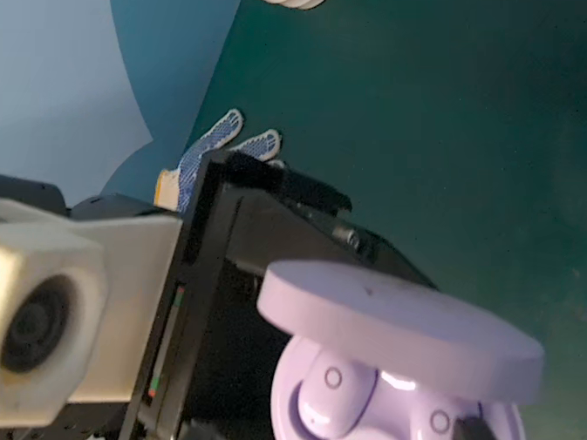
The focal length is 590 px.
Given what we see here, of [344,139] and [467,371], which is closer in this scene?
[467,371]

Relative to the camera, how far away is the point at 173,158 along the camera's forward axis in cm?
80.1

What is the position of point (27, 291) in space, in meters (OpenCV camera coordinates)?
(-0.052, 0.012, 0.120)

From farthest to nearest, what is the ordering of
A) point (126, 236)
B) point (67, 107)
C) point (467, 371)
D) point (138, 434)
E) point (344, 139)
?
1. point (67, 107)
2. point (344, 139)
3. point (138, 434)
4. point (126, 236)
5. point (467, 371)

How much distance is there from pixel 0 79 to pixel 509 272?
55.7cm

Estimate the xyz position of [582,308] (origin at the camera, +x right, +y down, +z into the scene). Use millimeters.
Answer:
(193, 52, 398)

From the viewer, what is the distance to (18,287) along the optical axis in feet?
0.388

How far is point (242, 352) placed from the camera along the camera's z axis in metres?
0.182

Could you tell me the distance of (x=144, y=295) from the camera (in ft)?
0.605

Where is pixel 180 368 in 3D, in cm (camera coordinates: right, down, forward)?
(-3.2, 3.8, 17.8)

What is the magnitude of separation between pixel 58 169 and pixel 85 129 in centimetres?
5.5

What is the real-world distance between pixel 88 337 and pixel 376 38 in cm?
47.9

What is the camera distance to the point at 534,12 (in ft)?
1.468

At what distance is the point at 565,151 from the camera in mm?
417

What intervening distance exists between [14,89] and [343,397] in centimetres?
63.7

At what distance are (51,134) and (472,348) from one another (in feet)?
2.240

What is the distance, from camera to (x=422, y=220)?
1.615 ft

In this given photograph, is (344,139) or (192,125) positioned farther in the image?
(192,125)

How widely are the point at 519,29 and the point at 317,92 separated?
217 mm

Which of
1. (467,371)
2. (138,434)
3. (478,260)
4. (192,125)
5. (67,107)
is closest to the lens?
(467,371)

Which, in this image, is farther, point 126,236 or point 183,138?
point 183,138

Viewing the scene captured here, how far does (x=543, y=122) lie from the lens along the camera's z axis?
1.413ft

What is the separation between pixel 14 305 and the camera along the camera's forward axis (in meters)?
0.119
